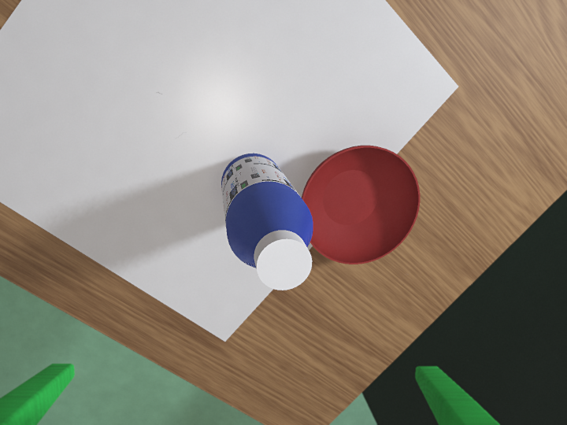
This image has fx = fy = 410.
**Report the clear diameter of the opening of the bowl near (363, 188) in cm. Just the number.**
10.8

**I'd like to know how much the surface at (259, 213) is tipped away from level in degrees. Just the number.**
66

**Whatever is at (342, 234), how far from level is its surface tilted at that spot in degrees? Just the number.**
31

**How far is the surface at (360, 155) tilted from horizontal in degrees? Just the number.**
40

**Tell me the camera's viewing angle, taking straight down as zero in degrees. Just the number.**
21

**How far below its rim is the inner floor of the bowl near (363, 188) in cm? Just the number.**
3.0

